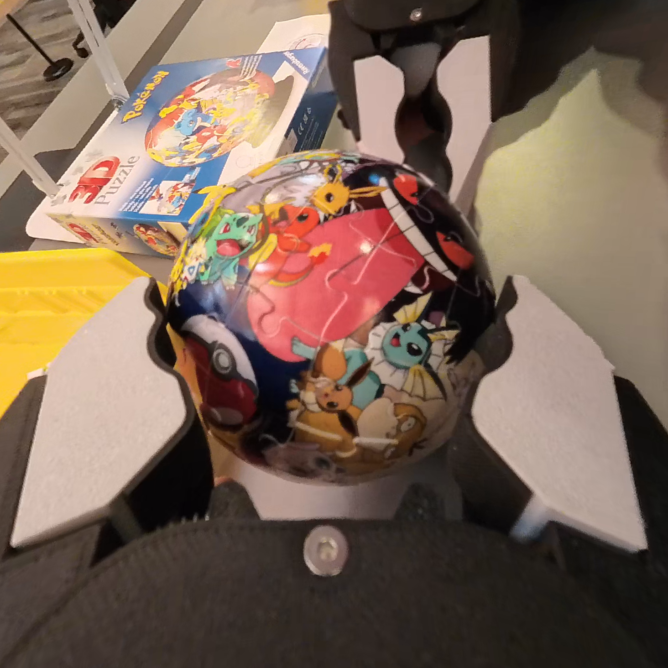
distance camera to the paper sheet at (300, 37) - 0.39 m
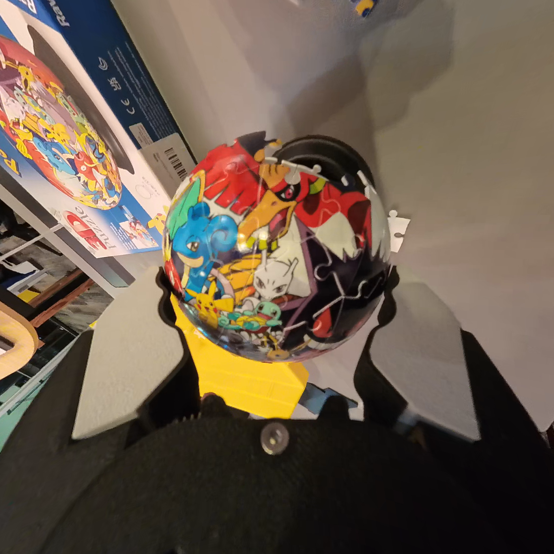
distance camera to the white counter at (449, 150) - 0.14 m
